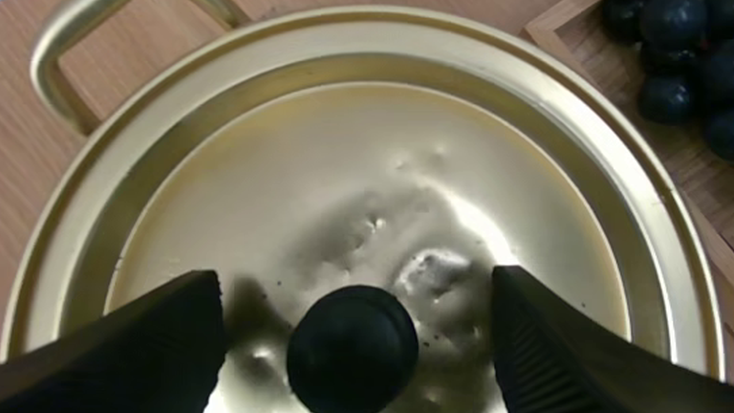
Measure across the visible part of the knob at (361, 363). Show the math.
Real size ~ 2.4 cm
Edge pixels: (308, 310), (395, 397)
Apparent size = sqrt((395 - 308)**2 + (397 - 310)**2) = 123 px
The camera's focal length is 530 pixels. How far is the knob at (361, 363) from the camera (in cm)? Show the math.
Depth = focal length * real size / apparent size = 530 * 2.4 / 123 = 10.3 cm
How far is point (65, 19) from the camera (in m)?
0.123
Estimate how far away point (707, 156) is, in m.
0.201
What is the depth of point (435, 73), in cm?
14.1
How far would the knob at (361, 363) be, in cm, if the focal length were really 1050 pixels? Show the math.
Depth = focal length * real size / apparent size = 1050 * 2.4 / 123 = 20.5 cm
